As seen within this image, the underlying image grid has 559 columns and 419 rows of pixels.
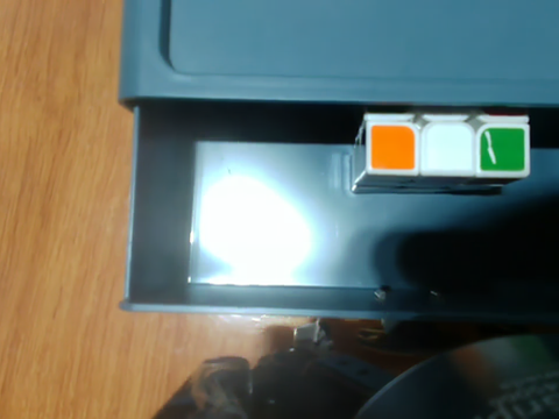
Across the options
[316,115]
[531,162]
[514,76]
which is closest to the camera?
[514,76]

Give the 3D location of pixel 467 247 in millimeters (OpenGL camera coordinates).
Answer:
(85, -17, -234)

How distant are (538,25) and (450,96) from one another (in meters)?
0.037

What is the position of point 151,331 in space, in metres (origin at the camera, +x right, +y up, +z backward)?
(-0.057, -0.054, -0.240)

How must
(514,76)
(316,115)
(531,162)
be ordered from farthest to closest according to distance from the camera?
(531,162) → (316,115) → (514,76)

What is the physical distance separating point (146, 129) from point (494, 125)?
121 mm

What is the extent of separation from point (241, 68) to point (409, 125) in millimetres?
59

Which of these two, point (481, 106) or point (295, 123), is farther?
point (295, 123)

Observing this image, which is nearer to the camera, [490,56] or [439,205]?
[490,56]

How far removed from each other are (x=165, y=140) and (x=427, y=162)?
0.101 m

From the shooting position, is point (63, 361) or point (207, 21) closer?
point (207, 21)

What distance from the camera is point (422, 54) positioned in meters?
0.168

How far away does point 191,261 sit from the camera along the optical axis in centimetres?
24.1

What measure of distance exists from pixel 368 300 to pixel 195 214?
0.090m

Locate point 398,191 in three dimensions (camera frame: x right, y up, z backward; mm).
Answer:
(53, 8, -232)

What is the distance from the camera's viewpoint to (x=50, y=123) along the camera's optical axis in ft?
0.821

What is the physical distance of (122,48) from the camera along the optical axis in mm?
172

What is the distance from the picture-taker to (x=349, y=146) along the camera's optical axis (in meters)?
0.241

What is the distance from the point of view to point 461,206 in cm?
23.5

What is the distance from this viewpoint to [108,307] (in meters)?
0.242

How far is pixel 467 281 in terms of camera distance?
0.765 ft

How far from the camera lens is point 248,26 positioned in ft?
0.562
